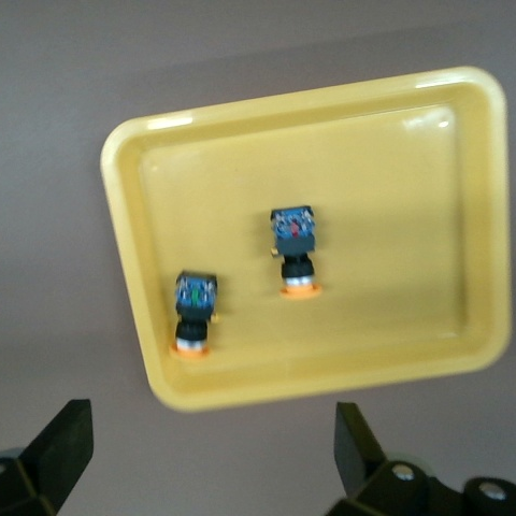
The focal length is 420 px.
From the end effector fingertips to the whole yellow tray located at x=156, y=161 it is 265 millimetres.
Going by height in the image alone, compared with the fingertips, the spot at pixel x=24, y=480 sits lower.
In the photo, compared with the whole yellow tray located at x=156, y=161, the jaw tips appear lower.
